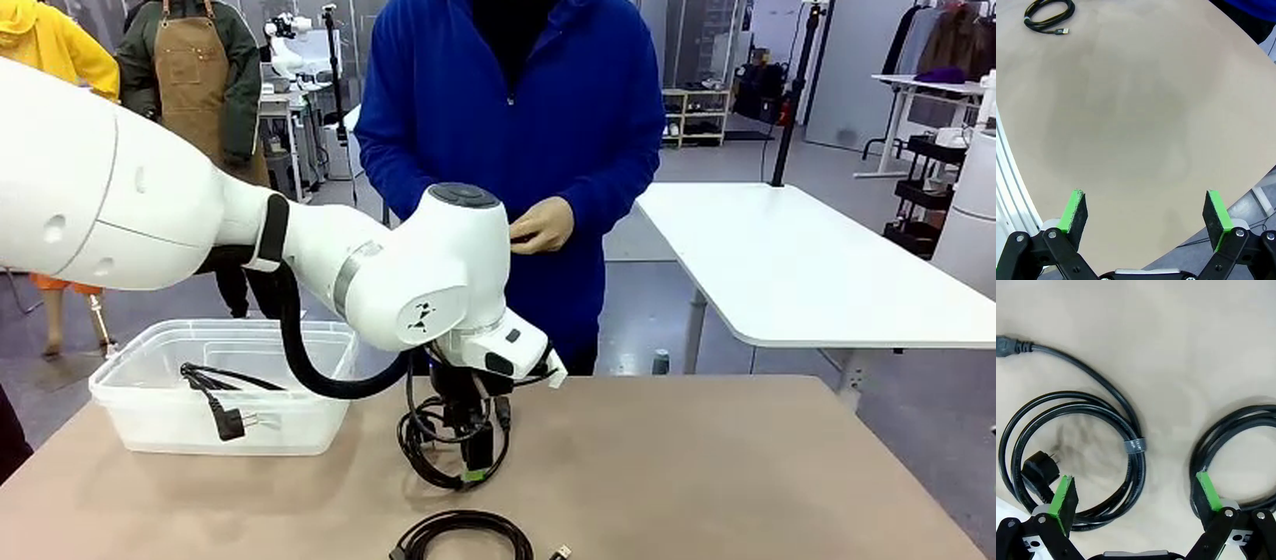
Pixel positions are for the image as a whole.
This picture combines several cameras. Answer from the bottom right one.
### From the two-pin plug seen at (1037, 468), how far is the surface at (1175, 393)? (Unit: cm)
Roughly 15.0 cm

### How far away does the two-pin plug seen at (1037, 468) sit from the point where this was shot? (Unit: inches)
Roughly 7.4 in

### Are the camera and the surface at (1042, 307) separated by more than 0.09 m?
Yep

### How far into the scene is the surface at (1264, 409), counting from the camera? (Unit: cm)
Roughly 16.2 cm

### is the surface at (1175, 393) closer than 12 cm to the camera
Nope

